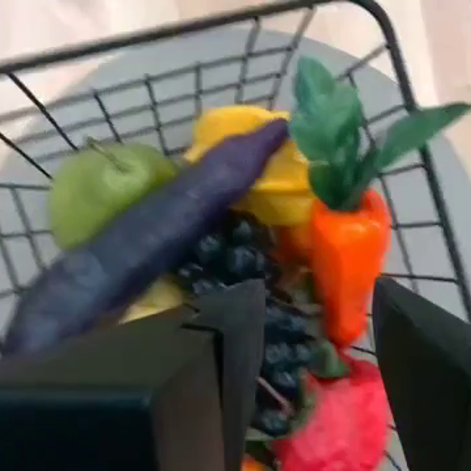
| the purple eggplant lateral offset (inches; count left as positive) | 2.7 |
